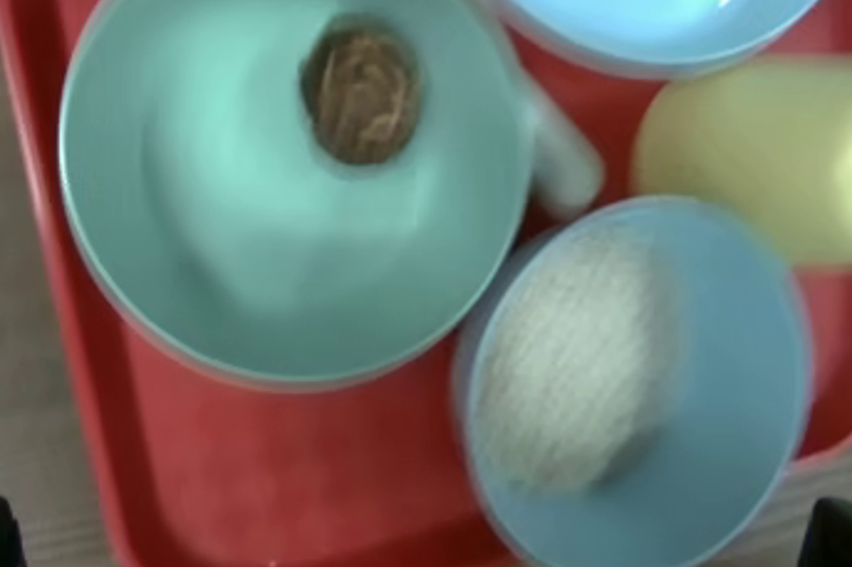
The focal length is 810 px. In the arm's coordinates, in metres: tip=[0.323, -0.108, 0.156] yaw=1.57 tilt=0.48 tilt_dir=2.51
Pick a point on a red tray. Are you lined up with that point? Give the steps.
Red tray: pixel (293, 513)
Going straight down, the gripper lands at: (269, 336)
Gap right in the image ≈ 0.010 m
Gap up in the image ≈ -0.064 m
Image right, in the arm's axes = (cos(yaw), sin(yaw)) = (cos(1.57), sin(1.57)) = (0.001, 1.000)
Image up, in the arm's axes = (-sin(yaw), cos(yaw)) = (-1.000, 0.001)
Move = gap right × image right + gap up × image up = 0.010 × (0.001, 1.000) + (-0.064) × (-1.000, 0.001) = (0.064, 0.010) m
New position = tip + move = (0.323, -0.108) + (0.064, 0.010) = (0.387, -0.098) m
Distance to move = √(0.064² + 0.010²) = 0.065 m
Lined up (within 0.02 m)? 0.065 ≥ 0.02, so no
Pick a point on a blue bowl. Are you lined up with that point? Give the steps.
Blue bowl: pixel (622, 536)
Going straight down, the gripper lands at: (269, 336)
Gap right in the image ≈ 0.115 m
Gap up in the image ≈ -0.072 m
Image right, in the arm's axes = (cos(yaw), sin(yaw)) = (cos(1.57), sin(1.57)) = (0.001, 1.000)
Image up, in the arm's axes = (-sin(yaw), cos(yaw)) = (-1.000, 0.001)
Move = gap right × image right + gap up × image up = 0.115 × (0.001, 1.000) + (-0.072) × (-1.000, 0.001) = (0.072, 0.115) m
New position = tip + move = (0.323, -0.108) + (0.072, 0.115) = (0.395, 0.007) m
Distance to move = √(0.072² + 0.115²) = 0.136 m
Lined up (within 0.02 m)? 0.136 ≥ 0.02, so no
